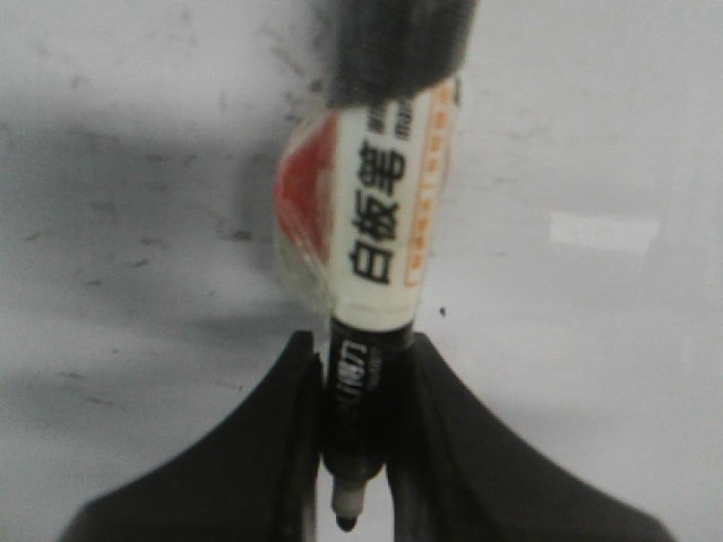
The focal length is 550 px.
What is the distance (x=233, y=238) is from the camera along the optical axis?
0.13m

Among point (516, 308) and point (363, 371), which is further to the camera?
point (516, 308)

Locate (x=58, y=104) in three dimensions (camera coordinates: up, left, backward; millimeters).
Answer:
(32, 59, -108)

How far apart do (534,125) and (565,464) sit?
12.5 centimetres

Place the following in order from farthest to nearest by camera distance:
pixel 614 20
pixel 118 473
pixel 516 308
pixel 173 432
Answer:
pixel 118 473 > pixel 173 432 > pixel 516 308 > pixel 614 20

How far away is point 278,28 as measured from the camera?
0.09 meters

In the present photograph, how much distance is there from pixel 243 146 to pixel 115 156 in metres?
0.03

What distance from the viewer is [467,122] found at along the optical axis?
10.2 centimetres

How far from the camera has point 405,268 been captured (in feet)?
0.29

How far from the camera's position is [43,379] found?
0.586 feet

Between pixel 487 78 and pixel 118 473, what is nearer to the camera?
pixel 487 78

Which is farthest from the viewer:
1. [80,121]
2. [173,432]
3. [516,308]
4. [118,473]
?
[118,473]

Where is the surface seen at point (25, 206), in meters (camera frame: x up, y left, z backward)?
(0.015, 0.077, -0.127)

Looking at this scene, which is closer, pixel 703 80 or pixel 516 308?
pixel 703 80

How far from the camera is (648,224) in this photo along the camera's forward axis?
0.11m

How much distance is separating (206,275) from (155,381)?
5.5 cm

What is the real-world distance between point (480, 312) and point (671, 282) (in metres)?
0.04

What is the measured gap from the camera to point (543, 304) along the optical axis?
0.13 m

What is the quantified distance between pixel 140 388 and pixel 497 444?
0.440 ft

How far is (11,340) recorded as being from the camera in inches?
6.49

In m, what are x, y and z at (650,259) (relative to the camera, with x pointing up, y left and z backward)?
(0.002, -0.062, -0.120)

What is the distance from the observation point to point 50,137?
4.45 inches

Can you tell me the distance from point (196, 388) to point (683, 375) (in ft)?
0.45
